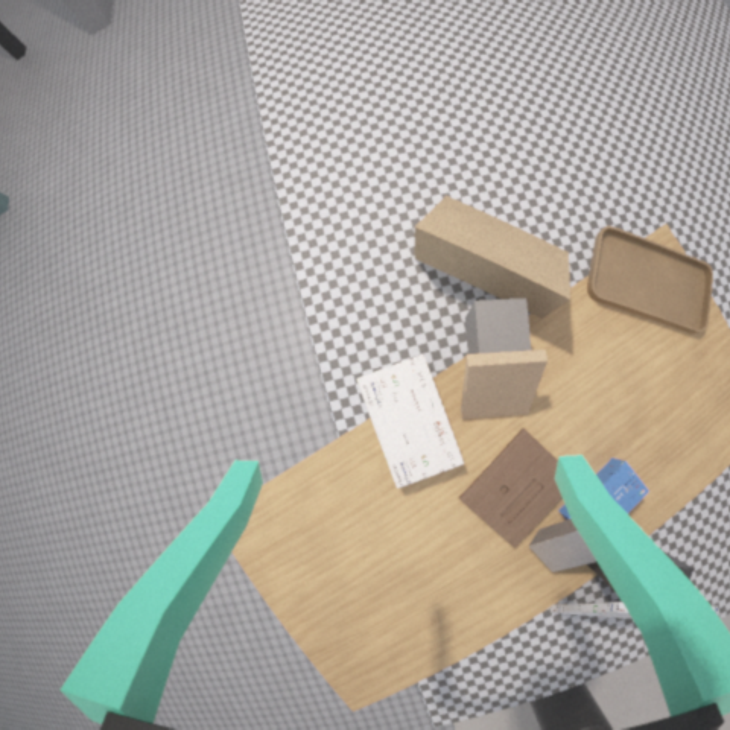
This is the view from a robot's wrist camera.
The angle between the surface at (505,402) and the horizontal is 61 deg.
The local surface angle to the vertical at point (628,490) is 90 deg.
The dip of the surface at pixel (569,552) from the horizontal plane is 52 deg.
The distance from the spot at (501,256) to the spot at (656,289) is 22 cm.
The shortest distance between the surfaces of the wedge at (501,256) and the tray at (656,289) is 3 cm.
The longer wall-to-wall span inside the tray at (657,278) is 15 cm.
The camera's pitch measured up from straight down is 8 deg.
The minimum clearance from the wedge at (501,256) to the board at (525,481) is 12 cm.
